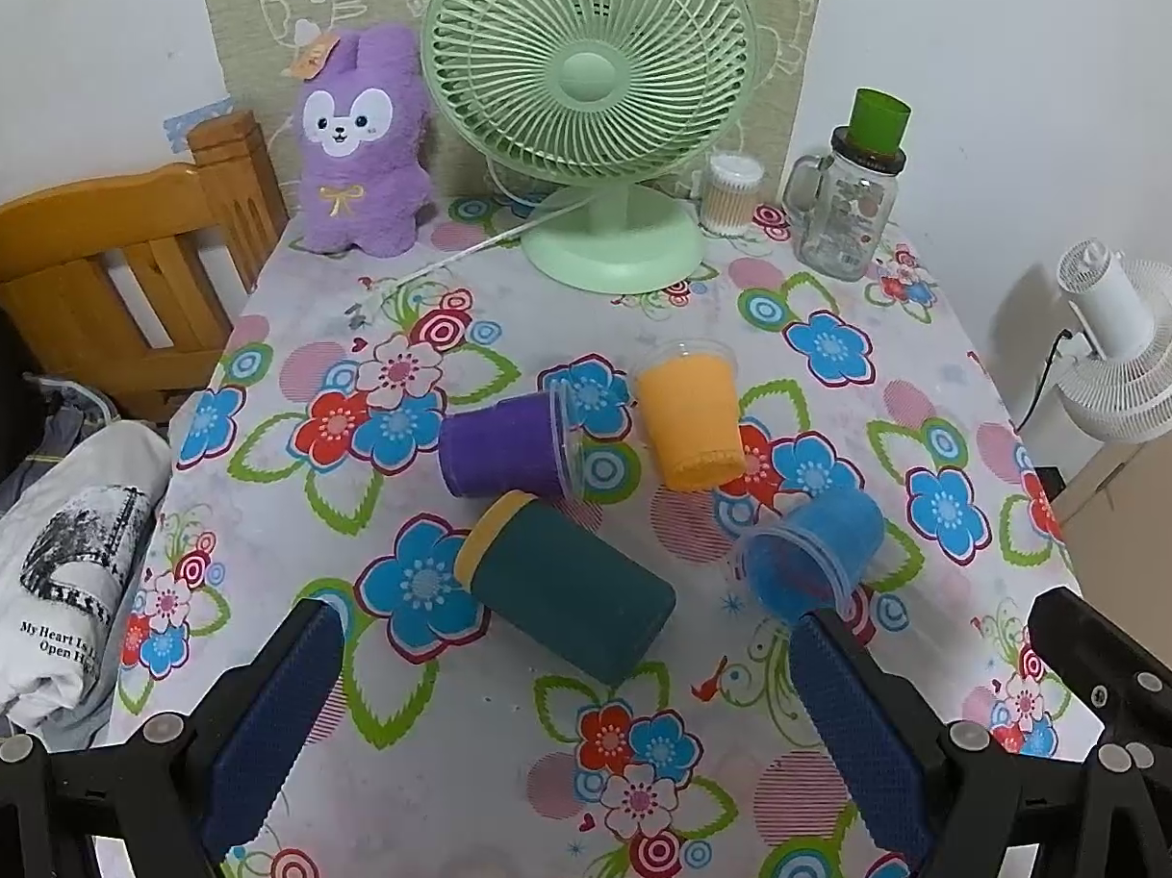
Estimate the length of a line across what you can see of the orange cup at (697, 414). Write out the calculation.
True size ≈ 6.1 cm
Endpoints: (643, 420), (738, 410)
Apparent size = √((738 - 643)² + (420 - 410)²) = 96 px
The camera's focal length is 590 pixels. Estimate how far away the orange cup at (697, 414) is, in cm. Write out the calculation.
Distance from the camera = focal length · true size / apparent size = 590 · 6.1 / 96 = 37.5 cm
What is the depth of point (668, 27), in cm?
28.2
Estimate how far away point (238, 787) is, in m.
0.066
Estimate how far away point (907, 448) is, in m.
0.408
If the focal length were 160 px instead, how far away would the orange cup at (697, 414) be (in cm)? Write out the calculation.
Distance from the camera = focal length · true size / apparent size = 160 · 6.1 / 96 = 10.2 cm
